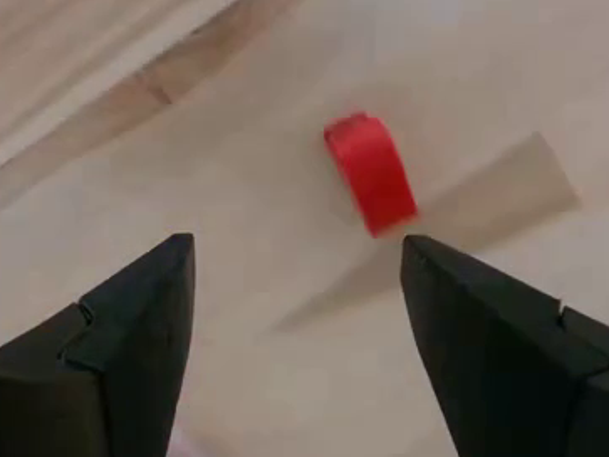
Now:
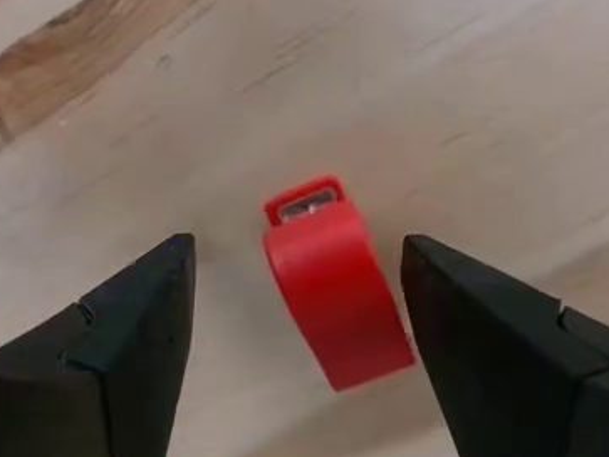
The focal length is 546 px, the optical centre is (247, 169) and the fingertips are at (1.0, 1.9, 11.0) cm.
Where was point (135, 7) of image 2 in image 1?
[245, 18]
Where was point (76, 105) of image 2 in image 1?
[210, 78]
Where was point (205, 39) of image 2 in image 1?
[288, 33]
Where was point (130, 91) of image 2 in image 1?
[242, 67]
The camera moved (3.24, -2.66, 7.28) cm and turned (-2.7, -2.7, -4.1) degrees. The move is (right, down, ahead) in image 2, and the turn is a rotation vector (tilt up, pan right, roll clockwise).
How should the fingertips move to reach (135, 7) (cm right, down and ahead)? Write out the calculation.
Match in image 1: (245, 18)
Lens distortion: small
Without the rotation = (245, 18) rotated by (2.7, 2.7, 4.1) degrees = (283, -9)
Parallax in x = 283 - 135 = 148 px
Pixels from centre = 283 - 247 = 36 px
Depth = (focal length * move right - pixels from centre * move ahead) / parallax = (546 * 3.24 - 36 * 7.28) / 148 = (1769.04 - 262.08) / 148 = 1506.96 / 148 = 10.2 cm
Right of the camera = (x - centre x) * depth / focal length = (135 - 247) * 10.2 / 546 = -2.1 cm
Down from the camera = (y - centre y) * depth / focal length = (7 - 169) * 10.2 / 546 = -3.0 cm
Offset = (right, down, depth) - fingertips = (-2.1, -3.0, 10.2) - (1.0, 1.9, 11.0) = (-3.1, -4.9, -0.8) cm
Is that point where the fingertips would close? no
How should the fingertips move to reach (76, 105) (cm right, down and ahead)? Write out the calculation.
Match in image 1: (210, 78)
Lens distortion: small
Without the rotation = (210, 78) rotated by (2.7, 2.7, 4.1) degrees = (243, 50)
Parallax in x = 243 - 76 = 167 px
Pixels from centre = 243 - 247 = -4 px
Depth = (focal length * move right - pixels from centre * move ahead) / parallax = (546 * 3.24 - (-4) * 7.28) / 167 = (1769.04 - (-29.12)) / 167 = 1798.16 / 167 = 10.8 cm
Right of the camera = (x - centre x) * depth / focal length = (76 - 247) * 10.8 / 546 = -3.4 cm
Down from the camera = (y - centre y) * depth / focal length = (105 - 169) * 10.8 / 546 = -1.3 cm
Offset = (right, down, depth) - fingertips = (-3.4, -1.3, 10.8) - (1.0, 1.9, 11.0) = (-4.4, -3.2, -0.2) cm
Is that point where the fingertips would close? no
